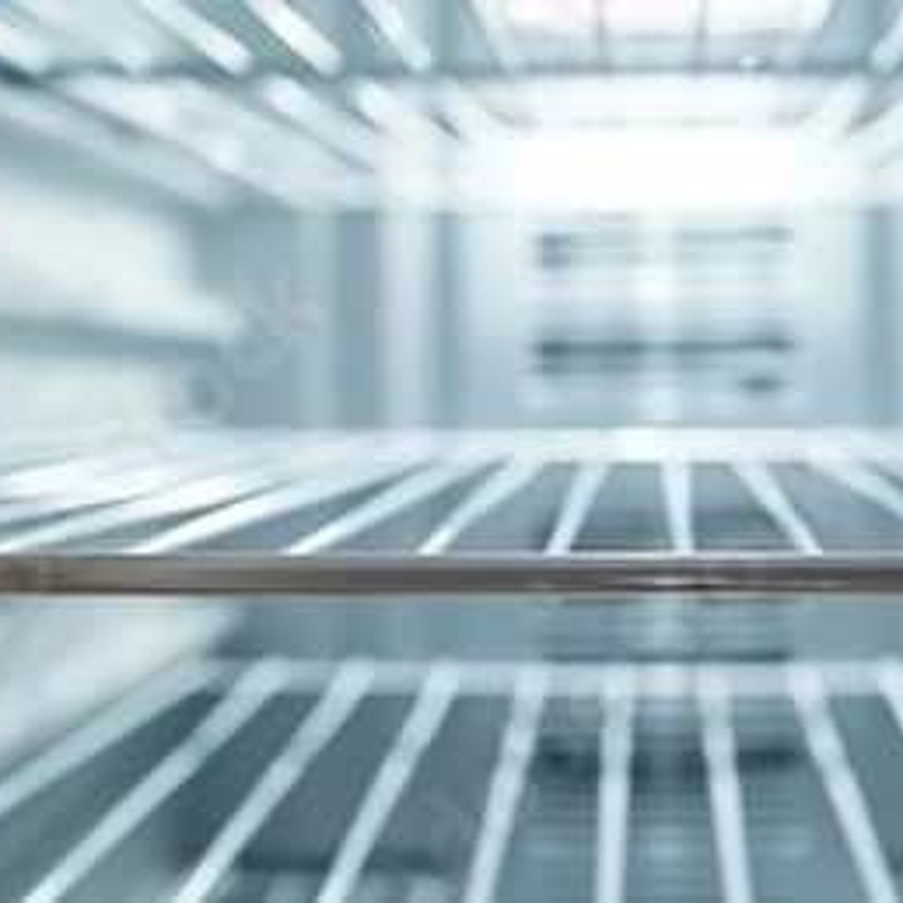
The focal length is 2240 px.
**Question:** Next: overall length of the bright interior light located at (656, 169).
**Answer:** about 12.2 cm

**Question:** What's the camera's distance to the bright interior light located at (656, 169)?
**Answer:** about 91.4 cm

